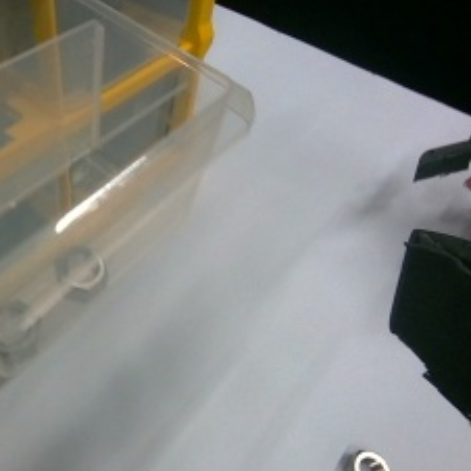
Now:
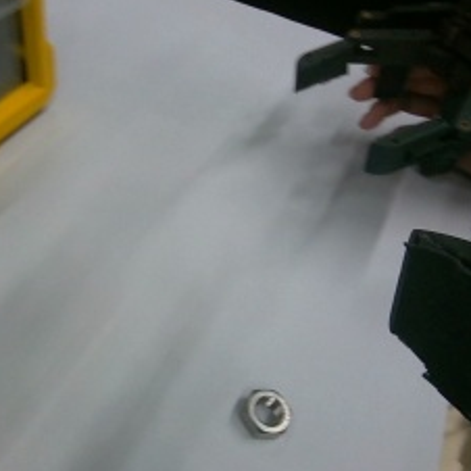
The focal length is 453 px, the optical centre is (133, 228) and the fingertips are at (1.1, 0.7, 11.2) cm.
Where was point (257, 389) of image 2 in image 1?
[361, 448]
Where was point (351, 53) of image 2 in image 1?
out of view
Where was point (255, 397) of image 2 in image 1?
[359, 456]
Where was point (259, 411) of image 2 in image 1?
[362, 469]
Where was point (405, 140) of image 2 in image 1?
out of view
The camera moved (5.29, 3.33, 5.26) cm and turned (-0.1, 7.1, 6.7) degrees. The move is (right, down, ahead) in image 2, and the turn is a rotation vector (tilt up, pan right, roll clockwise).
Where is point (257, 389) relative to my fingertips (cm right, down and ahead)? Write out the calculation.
Same point in image 1: (361, 448)
Lens distortion: small
Without the rotation = (361, 448) rotated by (0.1, -7.1, -6.7) degrees = (317, 412)
Disparity in x = 317 - 257 = 60 px
Pixels from centre = 317 - 133 = 184 px
Depth = (focal length * move right - pixels from centre * move ahead) / disparity = (453 * 5.29 - 184 * 5.26) / 60 = (2396.37 - 967.84) / 60 = 1428.53 / 60 = 23.8 cm
Right of the camera = (x - centre x) * depth / focal length = (257 - 133) * 23.8 / 453 = 6.5 cm
Down from the camera = (y - centre y) * depth / focal length = (389 - 228) * 23.8 / 453 = 8.5 cm
From the fingertips = (right, down, depth) - fingertips = (6.5, 8.5, 23.8) - (1.1, 0.7, 11.2) = (5.4, 7.8, 12.6) cm
If I closed now, would that point be between the fingertips? no
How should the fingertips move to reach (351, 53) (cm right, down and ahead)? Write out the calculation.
Same point in image 1: out of view, so can't triangulate
Depth by eye: about 28.5 cm
Right of the camera: about 13.8 cm
Down from the camera: about -11.2 cm
From the fingertips = (right, down, depth) - fingertips = (13.8, -11.2, 28.5) - (1.1, 0.7, 11.2) = (12.7, -11.9, 17.3) cm
If I closed now, would that point be between the fingertips? no
